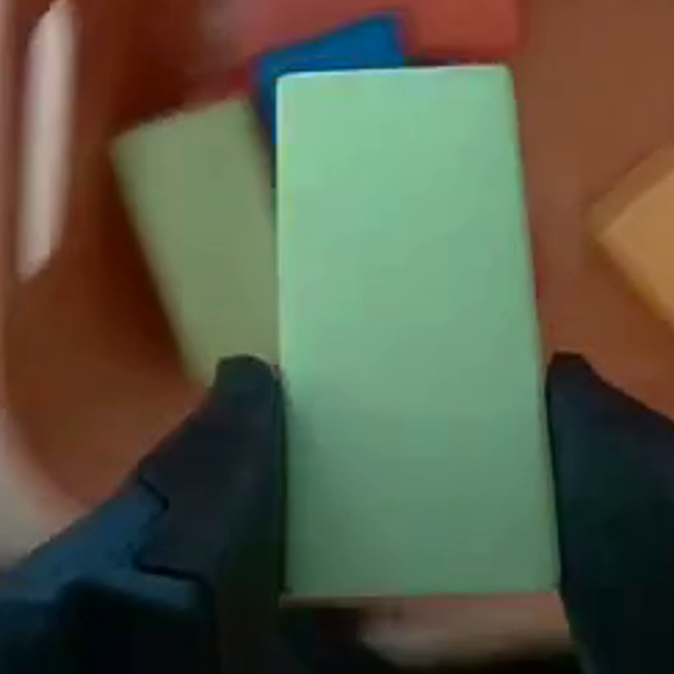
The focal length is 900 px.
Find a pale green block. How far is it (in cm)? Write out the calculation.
Location: (410, 335)
Opposite edges: (405, 69), (423, 593)
Size in pixels = √((423 - 405)² + (593 - 69)²) = 524 px
True size ≈ 6.3 cm
Depth = focal length × true size / size in pixels = 900 × 6.3 / 524 = 10.8 cm
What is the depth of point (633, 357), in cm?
23.6
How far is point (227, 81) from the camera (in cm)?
20.8
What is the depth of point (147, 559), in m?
0.061
